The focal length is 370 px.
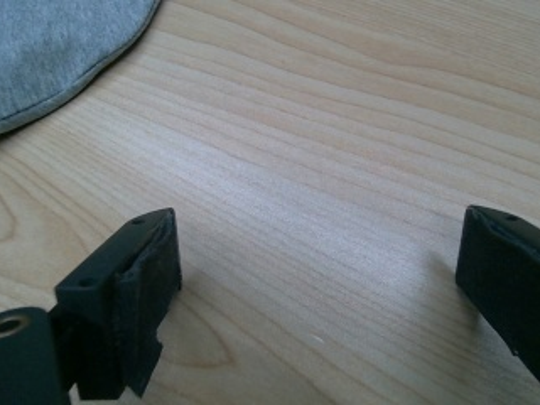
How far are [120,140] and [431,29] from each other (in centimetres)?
13.3

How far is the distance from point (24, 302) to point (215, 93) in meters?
0.091

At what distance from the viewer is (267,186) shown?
11.9cm

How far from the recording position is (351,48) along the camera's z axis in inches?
5.84

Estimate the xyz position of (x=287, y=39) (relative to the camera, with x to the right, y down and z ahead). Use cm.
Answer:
(0.8, -6.8, 15.2)

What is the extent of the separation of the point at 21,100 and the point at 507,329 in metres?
0.163

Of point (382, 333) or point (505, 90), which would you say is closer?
point (382, 333)

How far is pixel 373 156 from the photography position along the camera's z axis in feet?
0.400

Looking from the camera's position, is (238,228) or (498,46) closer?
(238,228)

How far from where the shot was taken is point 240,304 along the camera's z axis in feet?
0.334

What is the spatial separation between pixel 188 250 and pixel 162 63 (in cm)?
8.2

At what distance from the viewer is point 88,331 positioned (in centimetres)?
5.8

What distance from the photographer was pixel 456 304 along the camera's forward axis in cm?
9.8

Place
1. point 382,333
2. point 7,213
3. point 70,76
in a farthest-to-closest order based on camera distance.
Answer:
point 70,76 → point 7,213 → point 382,333

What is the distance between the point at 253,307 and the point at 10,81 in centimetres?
11.9

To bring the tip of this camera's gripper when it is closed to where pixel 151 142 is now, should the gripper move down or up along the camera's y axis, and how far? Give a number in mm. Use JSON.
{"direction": "up", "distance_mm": 27}

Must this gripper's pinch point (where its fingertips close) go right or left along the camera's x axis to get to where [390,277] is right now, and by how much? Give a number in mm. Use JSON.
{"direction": "right", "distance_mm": 20}

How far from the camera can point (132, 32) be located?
0.502 feet

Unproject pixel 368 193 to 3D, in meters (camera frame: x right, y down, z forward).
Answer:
(0.032, -0.003, 0.115)

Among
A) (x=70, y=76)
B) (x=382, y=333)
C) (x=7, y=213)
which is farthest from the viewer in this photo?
(x=70, y=76)

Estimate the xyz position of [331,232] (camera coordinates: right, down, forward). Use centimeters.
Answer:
(1.9, 0.9, 11.0)

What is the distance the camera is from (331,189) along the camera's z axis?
0.384ft

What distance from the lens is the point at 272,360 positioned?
9.4 cm

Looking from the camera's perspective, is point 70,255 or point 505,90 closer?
point 70,255

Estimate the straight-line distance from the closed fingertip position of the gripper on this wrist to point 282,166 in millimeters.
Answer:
23

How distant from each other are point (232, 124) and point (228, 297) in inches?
2.43

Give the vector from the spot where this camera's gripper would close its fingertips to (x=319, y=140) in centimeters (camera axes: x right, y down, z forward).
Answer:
(0.3, -2.8, 1.4)
